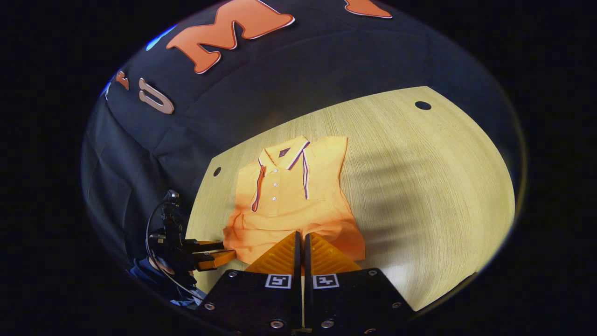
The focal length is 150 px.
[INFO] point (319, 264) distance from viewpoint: 0.087 metres.
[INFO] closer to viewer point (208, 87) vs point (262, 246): Point (262, 246).
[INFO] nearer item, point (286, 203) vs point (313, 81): Point (286, 203).
